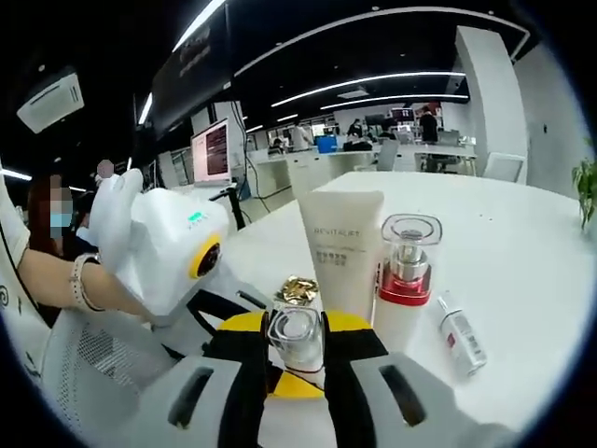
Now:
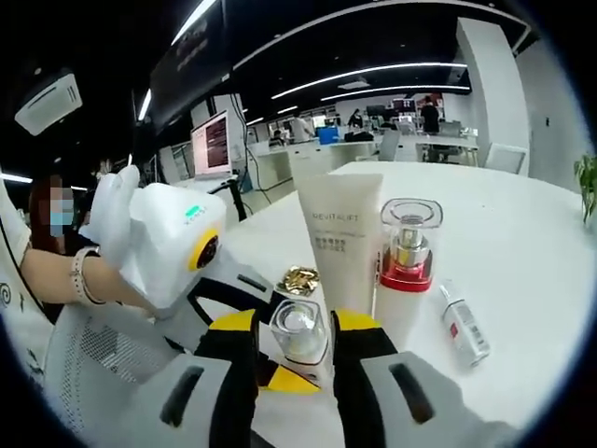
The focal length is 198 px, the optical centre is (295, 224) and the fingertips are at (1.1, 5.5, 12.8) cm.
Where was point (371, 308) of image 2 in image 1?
[370, 320]
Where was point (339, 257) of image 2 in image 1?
[339, 271]
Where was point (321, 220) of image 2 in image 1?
[322, 235]
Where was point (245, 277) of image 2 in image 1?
[245, 293]
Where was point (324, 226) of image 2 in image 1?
[325, 241]
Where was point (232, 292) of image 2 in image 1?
[230, 307]
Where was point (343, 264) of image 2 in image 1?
[343, 278]
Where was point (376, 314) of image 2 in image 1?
[374, 325]
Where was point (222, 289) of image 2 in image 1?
[220, 303]
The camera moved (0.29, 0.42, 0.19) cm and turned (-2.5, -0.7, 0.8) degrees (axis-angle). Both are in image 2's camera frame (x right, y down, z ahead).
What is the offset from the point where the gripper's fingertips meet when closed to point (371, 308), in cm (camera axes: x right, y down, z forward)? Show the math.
In image 1: (370, 320)
Lens distortion: too large to triangulate
Estimated depth ≈ 13.8 cm
Right of the camera ≈ 6.0 cm
Down from the camera ≈ 6.7 cm
Offset = (right, down, depth) − fingertips = (6.0, 6.7, 13.8) − (1.1, 5.5, 12.8) = (4.9, 1.2, 1.0) cm
If I closed now, would that point be between the fingertips? maybe
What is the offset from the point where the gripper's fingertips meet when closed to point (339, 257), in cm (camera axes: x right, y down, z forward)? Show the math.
In image 1: (339, 271)
Lens distortion: small
Without the rotation = (339, 271) rotated by (2.5, 0.7, -0.8) degrees = (342, 261)
Disparity in y = 261 − 257 = 4 px, too small to triangulate
Estimated depth ≈ 13.6 cm
Right of the camera = (x − centre x) × depth / focal length = (339 − 295) × 13.6 / 198 = 3.0 cm
Down from the camera = (y − centre y) × depth / focal length = (257 − 224) × 13.6 / 198 = 2.3 cm
Offset = (right, down, depth) − fingertips = (3.0, 2.3, 13.6) − (1.1, 5.5, 12.8) = (1.9, -3.2, 0.8) cm
If I closed now, would that point be between the fingertips? no
